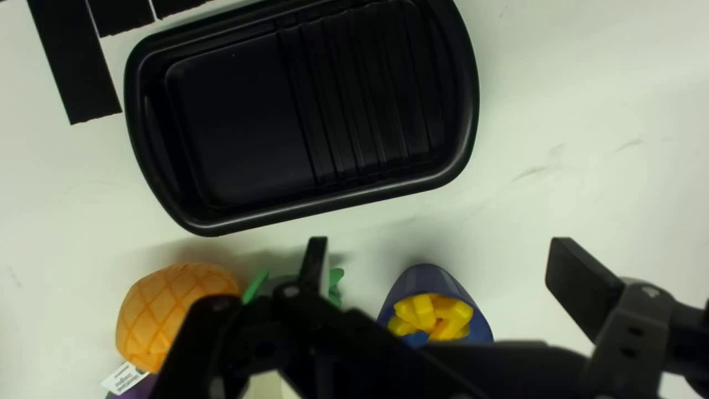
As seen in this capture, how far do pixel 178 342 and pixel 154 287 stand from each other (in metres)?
0.244

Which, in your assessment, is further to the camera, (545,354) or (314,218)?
(314,218)

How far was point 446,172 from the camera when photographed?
290mm

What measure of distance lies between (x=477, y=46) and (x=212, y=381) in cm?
28.4

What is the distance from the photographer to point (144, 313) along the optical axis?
296 millimetres

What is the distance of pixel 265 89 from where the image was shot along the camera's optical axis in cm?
31.9

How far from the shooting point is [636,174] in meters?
0.302

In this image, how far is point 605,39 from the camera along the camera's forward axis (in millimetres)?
284

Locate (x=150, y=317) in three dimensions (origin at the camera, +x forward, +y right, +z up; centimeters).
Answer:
(29.3, -14.8, -8.4)

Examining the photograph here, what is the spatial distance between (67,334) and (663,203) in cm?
53.7

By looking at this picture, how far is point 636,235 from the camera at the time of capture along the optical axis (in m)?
0.313

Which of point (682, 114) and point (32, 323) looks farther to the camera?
point (32, 323)

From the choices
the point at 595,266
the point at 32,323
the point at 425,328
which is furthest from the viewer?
the point at 32,323

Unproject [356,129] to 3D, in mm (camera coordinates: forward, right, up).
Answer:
(319, 1, 55)

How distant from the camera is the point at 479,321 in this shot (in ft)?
0.856

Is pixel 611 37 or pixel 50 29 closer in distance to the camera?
pixel 611 37

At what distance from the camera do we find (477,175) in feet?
1.034

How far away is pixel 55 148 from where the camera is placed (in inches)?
13.91

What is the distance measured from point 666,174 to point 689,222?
0.042 meters

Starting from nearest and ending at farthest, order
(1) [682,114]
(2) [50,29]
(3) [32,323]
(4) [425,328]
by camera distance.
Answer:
(4) [425,328] < (1) [682,114] < (2) [50,29] < (3) [32,323]

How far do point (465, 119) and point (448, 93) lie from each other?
24mm

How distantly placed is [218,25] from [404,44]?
0.441 ft

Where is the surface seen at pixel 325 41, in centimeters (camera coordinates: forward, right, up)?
(30.5, -2.2, 11.9)
